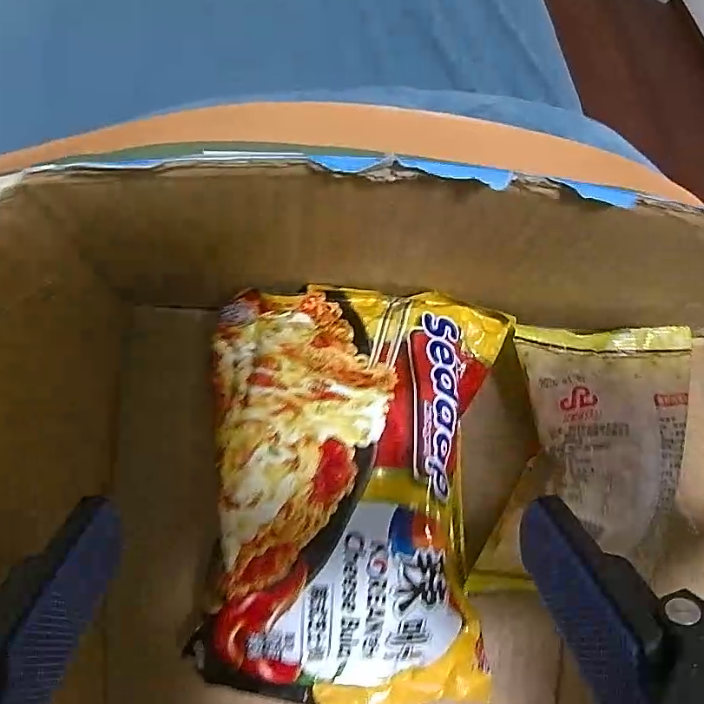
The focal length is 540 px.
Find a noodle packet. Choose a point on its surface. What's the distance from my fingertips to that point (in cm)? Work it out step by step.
Where the fingertips would meet: at (318, 488), depth ≈ 13.1 cm
Noodle packet: at (341, 391), depth ≈ 17.8 cm
Forward = object depth - fingertip depth = 17.8 - 13.1 = 4.7 cm
Right of the fingertips ≈ 0.8 cm
Down from the fingertips ≈ -2.1 cm
Straight-line distance = √(forward² + right² + down²) = √(4.7² + 0.8² + (-2.1)²) = 5.2 cm
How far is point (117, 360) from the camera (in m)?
0.20
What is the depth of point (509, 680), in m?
0.19
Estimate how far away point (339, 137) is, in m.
0.24
